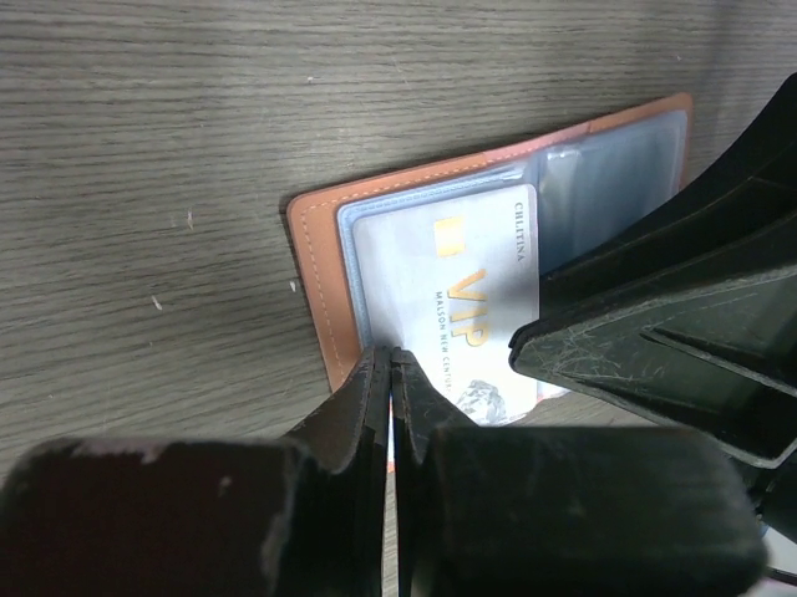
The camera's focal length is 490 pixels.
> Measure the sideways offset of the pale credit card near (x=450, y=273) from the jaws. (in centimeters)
1.9 to the right
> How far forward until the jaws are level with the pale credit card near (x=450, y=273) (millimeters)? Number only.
19
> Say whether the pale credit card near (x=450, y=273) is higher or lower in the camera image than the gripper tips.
higher
